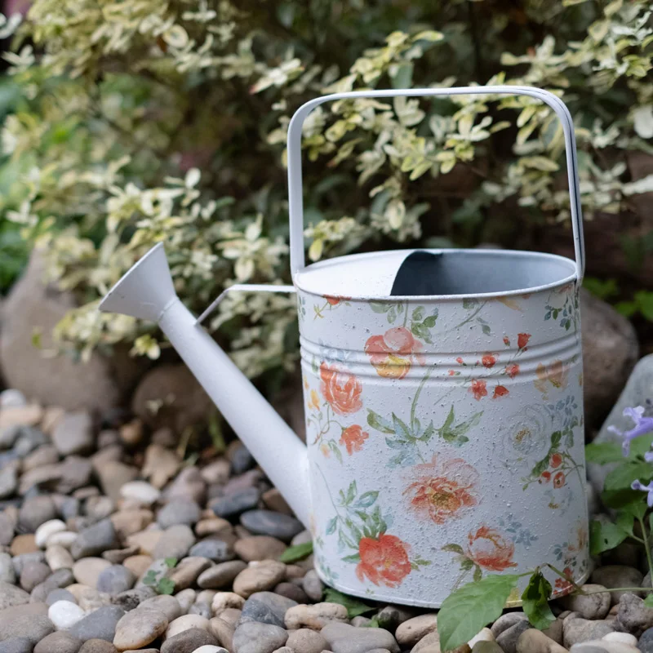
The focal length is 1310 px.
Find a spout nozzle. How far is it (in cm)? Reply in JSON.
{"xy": [143, 288], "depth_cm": 90.1}
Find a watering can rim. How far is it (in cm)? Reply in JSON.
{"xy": [449, 252], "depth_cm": 90.9}
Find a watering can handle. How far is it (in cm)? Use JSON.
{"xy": [413, 93], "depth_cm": 81.7}
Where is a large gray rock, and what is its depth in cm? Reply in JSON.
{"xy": [605, 354], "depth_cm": 105.2}
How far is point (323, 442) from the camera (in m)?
0.857
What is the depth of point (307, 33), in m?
1.171
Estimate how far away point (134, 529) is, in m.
1.029
